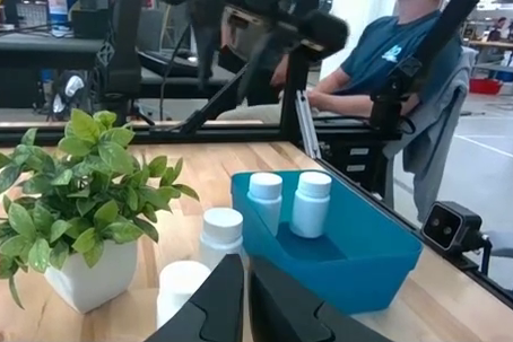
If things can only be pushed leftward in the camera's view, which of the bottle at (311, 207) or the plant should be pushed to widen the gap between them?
the plant
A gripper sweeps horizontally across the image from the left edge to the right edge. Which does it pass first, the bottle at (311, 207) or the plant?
the plant
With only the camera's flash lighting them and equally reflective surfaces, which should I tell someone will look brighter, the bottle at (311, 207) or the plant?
the plant
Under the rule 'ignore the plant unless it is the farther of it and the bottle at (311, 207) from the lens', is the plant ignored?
yes
